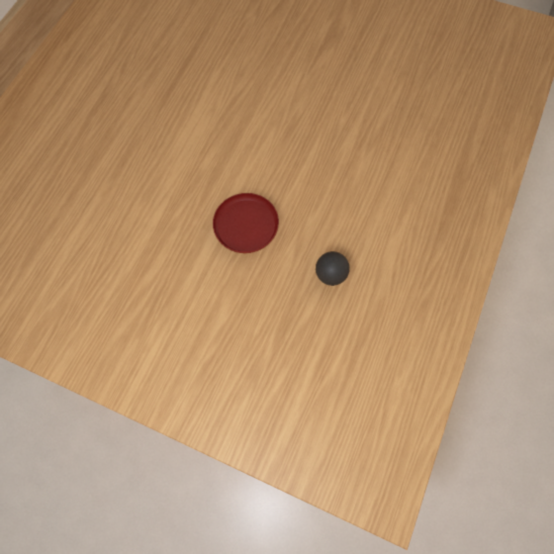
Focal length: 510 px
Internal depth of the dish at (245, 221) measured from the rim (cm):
1.6
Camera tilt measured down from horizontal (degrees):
69
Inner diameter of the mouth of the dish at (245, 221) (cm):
13.2
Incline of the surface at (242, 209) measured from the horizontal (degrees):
0
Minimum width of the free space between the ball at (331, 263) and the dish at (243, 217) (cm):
10.3
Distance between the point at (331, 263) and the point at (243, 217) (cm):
22.7
